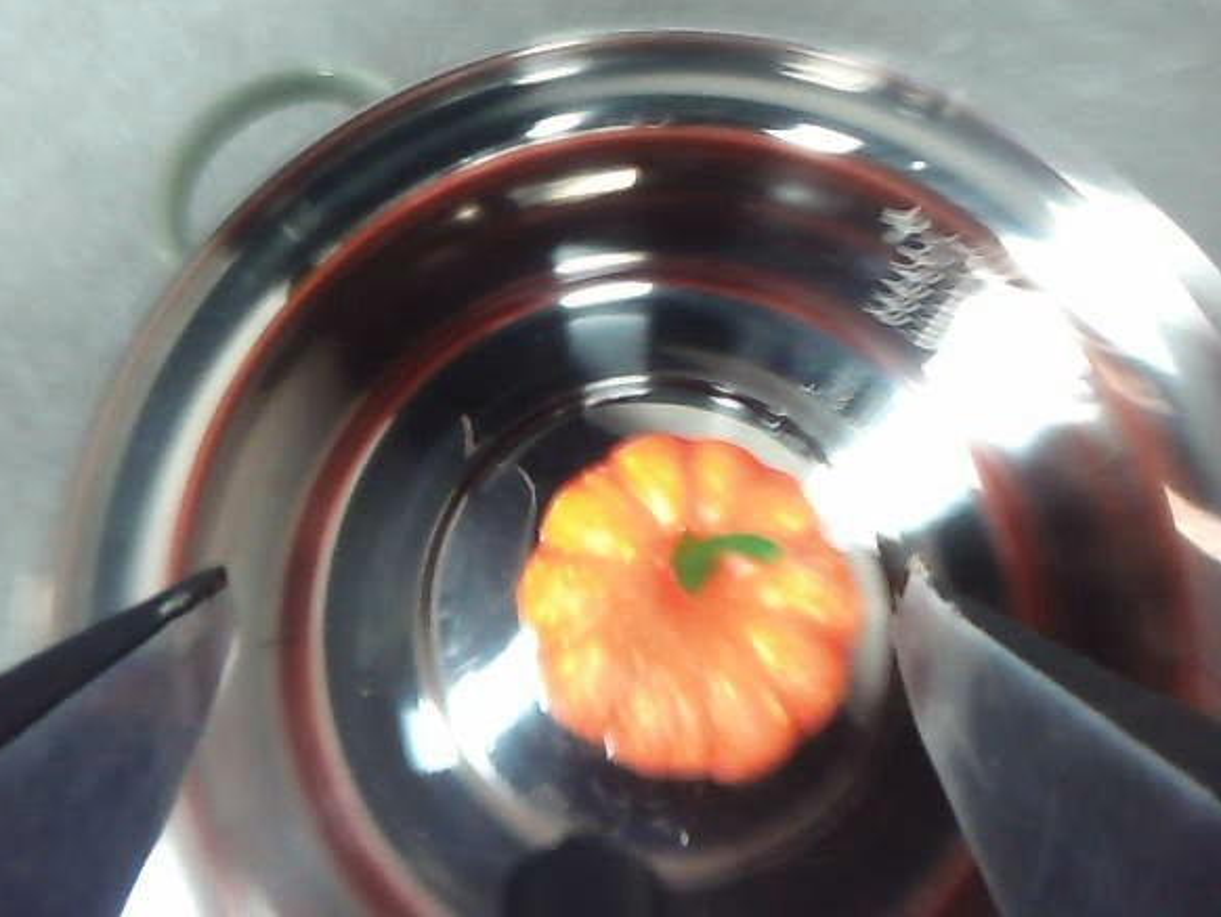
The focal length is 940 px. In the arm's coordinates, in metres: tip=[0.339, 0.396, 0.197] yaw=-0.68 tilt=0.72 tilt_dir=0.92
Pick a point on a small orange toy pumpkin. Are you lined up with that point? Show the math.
Small orange toy pumpkin: pixel (697, 609)
Spot straight below the gripper: (573, 647)
Error right in the picture ~ 0.026 m
Error up in the picture ~ 0.008 m
Picture right, in the arm's axes = (cos(yaw), sin(yaw)) = (cos(-0.68), sin(-0.68)) = (0.778, -0.629)
Picture up, in the arm's axes = (-sin(yaw), cos(yaw)) = (0.629, 0.778)
Move = error right * picture right + error up * picture up = 0.026 * (0.778, -0.629) + 0.008 * (0.629, 0.778) = (0.025, -0.010) m
Goal = tip + move = (0.339, 0.396) + (0.025, -0.010) = (0.364, 0.386) m
Length of the move = sqrt(0.025**2 + (-0.010)**2) = 0.027 m
Lined up (within 0.02 m)? 0.027 >= 0.02, so no
